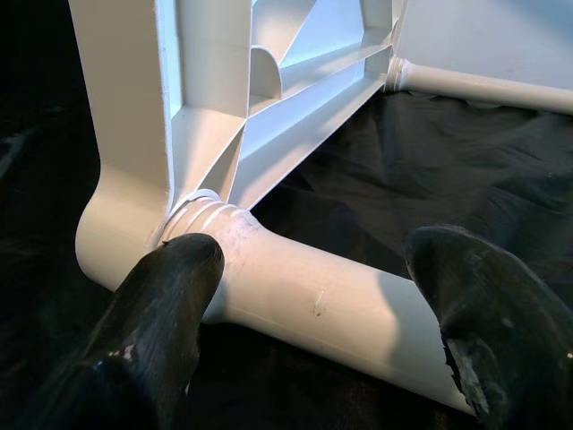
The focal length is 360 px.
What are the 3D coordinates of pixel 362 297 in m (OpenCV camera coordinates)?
(0.024, 0.028, 0.115)

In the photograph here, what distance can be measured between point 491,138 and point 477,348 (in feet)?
1.204

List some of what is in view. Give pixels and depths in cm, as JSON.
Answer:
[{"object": "corner socket", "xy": [192, 216], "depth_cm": 13.3}]

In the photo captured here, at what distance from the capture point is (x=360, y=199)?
0.248m

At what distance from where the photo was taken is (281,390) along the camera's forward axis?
0.121m

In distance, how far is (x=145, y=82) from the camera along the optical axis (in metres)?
0.117

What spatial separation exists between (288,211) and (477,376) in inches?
6.66

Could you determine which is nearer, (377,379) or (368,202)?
(377,379)

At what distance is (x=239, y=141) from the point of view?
0.574ft

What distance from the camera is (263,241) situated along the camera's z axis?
0.129 meters

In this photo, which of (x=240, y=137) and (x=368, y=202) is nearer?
(x=240, y=137)

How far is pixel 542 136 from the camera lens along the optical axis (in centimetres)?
37.9

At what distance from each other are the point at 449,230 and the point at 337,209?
0.492ft

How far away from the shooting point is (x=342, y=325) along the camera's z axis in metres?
0.114

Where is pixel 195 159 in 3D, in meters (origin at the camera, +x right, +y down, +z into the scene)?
(-0.039, -0.022, 0.158)

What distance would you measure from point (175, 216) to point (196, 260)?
0.182 feet

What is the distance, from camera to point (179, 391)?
0.072m
